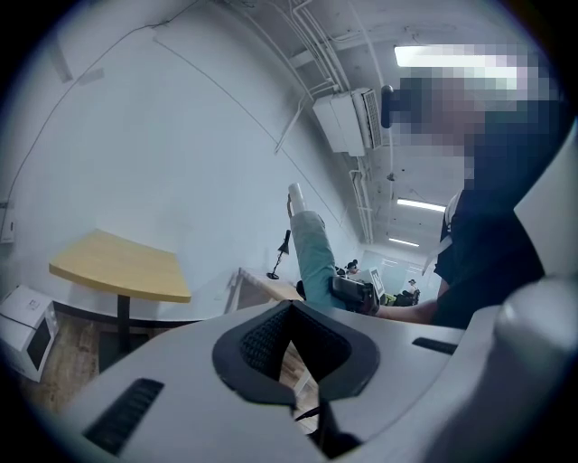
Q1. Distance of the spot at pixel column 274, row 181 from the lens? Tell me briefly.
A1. Its depth is about 1.5m.

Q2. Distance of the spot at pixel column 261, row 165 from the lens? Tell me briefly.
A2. Its depth is about 1.3m.

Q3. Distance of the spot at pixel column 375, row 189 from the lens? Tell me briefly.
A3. Its depth is about 3.7m.

